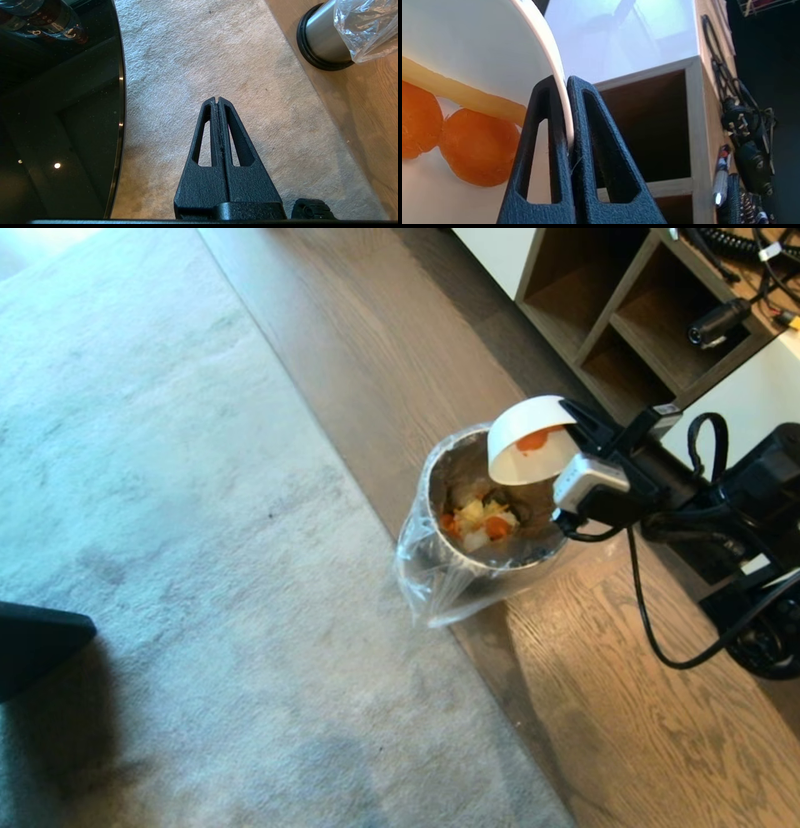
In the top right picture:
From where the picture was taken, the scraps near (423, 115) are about 0.153m away.
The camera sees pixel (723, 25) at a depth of 0.834m.
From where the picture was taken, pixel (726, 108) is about 0.526m away.
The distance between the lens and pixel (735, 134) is 0.507m.
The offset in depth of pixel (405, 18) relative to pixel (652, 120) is -0.434m.
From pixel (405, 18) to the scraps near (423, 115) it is 0.042m.
